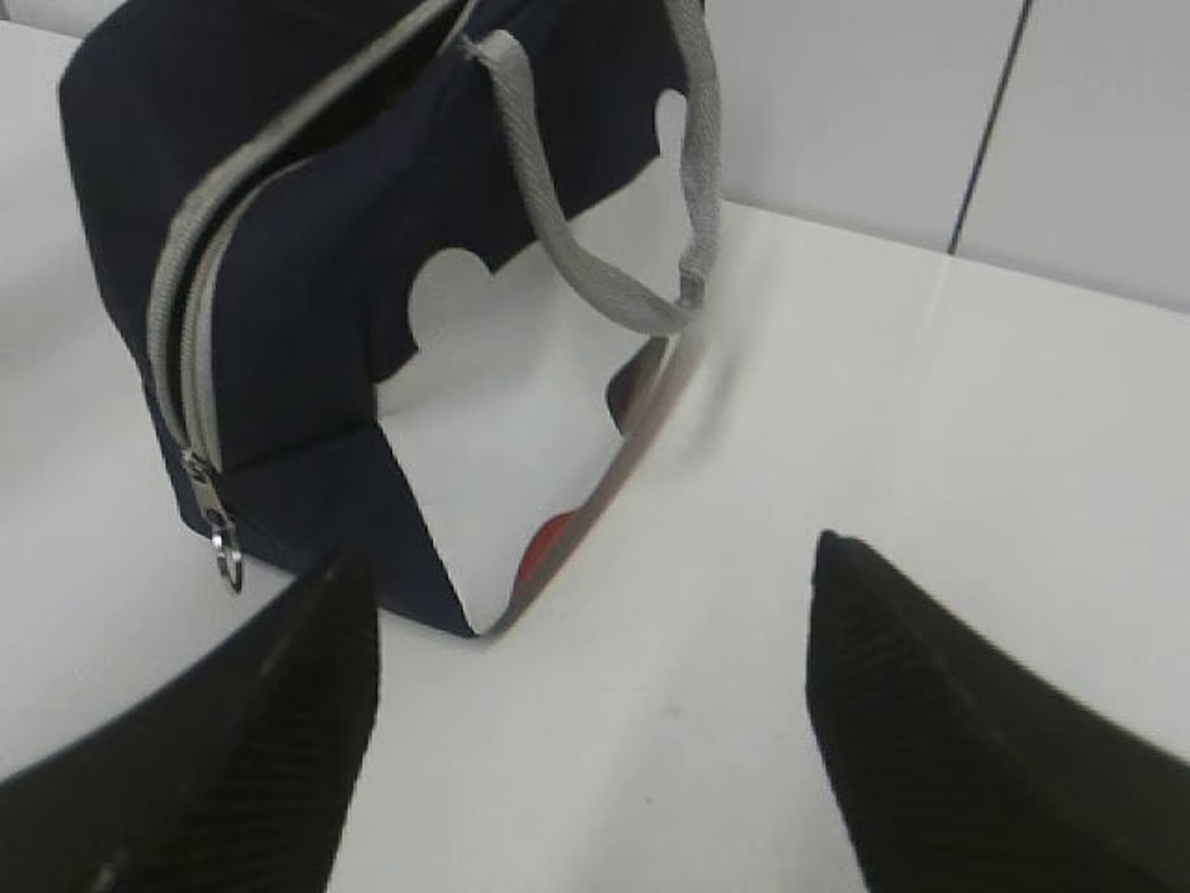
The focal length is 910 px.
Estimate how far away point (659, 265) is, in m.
0.371
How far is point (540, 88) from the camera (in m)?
0.281
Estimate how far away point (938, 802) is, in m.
0.081
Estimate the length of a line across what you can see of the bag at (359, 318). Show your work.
Actual size ≈ 18.8 cm
Opposite edges: (112, 318), (694, 318)
Size in the image = 694 - 112 = 582 px
